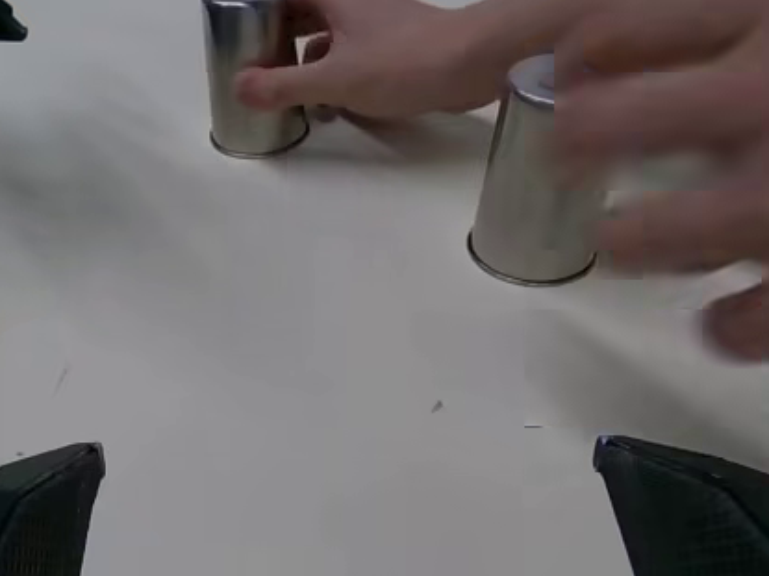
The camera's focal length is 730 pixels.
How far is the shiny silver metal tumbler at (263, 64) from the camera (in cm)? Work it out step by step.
Actual size: about 4.5 cm
Edge pixels: (208, 68), (295, 62)
Size in pixels = sqrt((295 - 208)^2 + (68 - 62)^2) = 87 px
Depth = focal length * actual size / size in pixels = 730 * 4.5 / 87 = 37.8 cm
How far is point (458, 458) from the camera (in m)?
0.25
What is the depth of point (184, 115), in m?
0.43
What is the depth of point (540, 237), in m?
0.30
